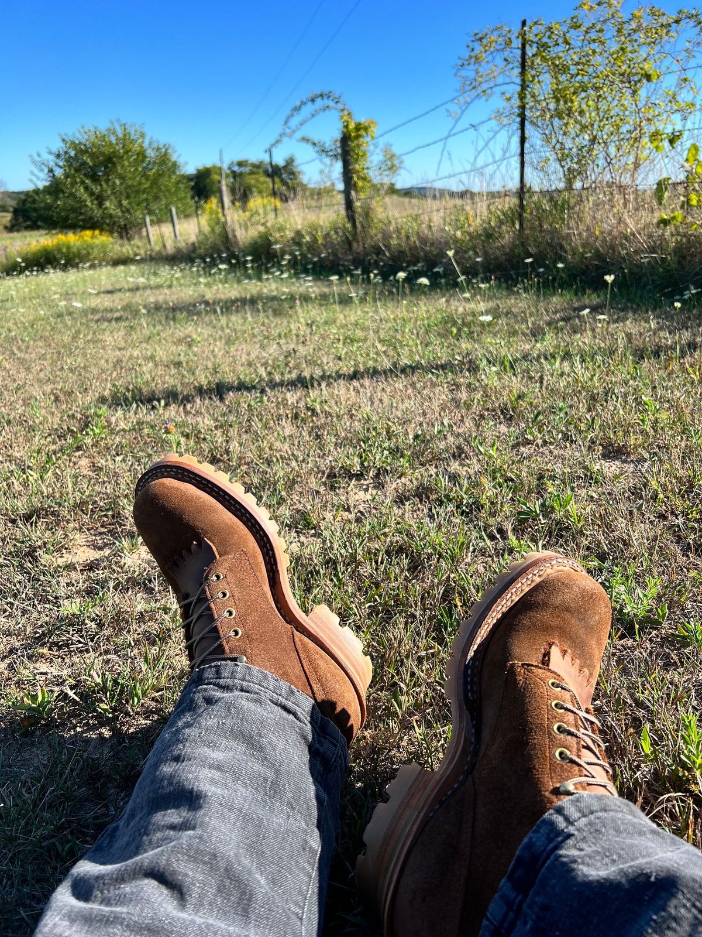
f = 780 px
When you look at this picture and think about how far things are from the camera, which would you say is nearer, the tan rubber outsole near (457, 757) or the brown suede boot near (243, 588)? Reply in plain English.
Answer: The tan rubber outsole is the nearer one.
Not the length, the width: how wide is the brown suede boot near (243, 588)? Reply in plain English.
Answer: Just about 106 mm.
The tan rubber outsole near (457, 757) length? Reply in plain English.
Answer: It's 260 mm long.
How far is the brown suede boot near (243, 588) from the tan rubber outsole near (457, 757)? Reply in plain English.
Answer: Approximately 223 mm.
